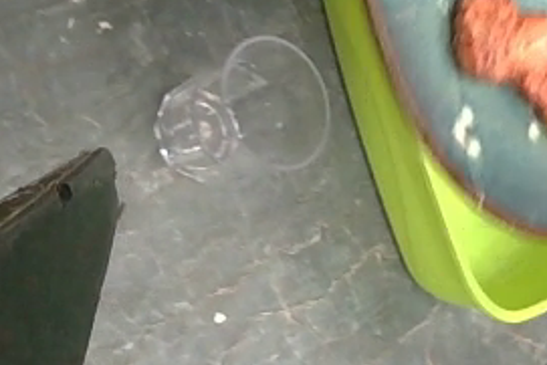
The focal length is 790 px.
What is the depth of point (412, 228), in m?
0.61
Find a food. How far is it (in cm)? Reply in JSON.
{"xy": [543, 55], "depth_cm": 25.4}
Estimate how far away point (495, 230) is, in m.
0.73
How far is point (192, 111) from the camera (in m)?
0.53
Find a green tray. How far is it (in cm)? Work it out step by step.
Position in the image: (436, 216)
Edges: (333, 43), (528, 317)
Size in the image = √((528 − 333)² + (317 − 43)²) = 336 px
True size ≈ 26.3 cm
Depth = focal length × true size ÷ size in the image = 790 × 26.3 ÷ 336 = 61.8 cm
